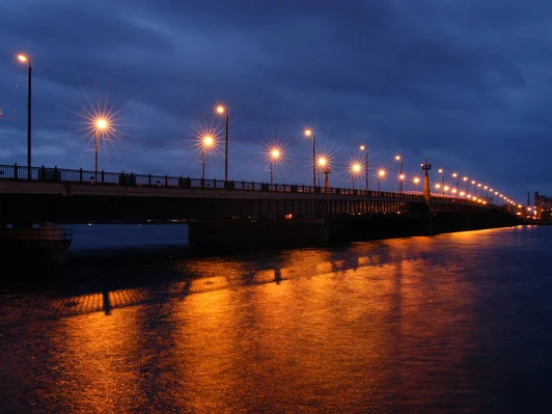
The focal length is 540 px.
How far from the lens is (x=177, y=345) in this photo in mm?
15930

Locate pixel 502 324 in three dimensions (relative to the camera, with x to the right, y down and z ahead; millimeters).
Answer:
(8267, 4281, 19777)

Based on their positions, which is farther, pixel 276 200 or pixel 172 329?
pixel 276 200

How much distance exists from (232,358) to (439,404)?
5646mm

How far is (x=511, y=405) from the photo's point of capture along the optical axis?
1112 centimetres

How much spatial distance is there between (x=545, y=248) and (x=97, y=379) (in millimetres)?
70610

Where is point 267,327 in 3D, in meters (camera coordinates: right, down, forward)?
(-0.31, 4.19, 18.67)

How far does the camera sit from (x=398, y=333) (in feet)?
58.2

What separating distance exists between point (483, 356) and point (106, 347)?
10.7 metres

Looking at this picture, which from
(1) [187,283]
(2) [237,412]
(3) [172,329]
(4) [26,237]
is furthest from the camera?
(4) [26,237]

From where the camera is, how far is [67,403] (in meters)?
10.9

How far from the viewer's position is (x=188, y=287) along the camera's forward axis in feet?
98.5

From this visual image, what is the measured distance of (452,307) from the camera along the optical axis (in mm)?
23356

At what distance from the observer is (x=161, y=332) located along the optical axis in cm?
1772

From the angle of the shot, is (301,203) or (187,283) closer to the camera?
(187,283)

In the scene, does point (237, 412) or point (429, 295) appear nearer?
point (237, 412)

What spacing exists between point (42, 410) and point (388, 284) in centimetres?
2351

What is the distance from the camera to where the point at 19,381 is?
485 inches

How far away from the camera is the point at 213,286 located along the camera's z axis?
3012 centimetres

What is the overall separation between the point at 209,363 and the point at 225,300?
1096 cm

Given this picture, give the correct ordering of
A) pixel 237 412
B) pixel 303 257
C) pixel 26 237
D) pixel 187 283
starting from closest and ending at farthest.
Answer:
pixel 237 412
pixel 187 283
pixel 26 237
pixel 303 257

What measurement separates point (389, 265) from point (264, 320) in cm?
2625

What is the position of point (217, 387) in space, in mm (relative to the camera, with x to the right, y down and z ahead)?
(-1309, 4027, 11923)
